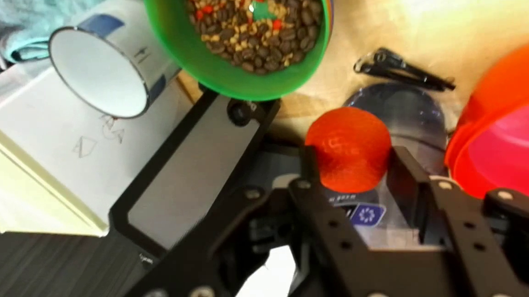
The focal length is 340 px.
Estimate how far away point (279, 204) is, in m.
0.12
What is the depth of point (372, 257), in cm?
8.1
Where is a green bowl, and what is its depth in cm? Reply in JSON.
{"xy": [225, 78], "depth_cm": 24.7}
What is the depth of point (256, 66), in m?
0.25
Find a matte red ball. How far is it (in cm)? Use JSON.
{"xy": [349, 138], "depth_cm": 15.7}
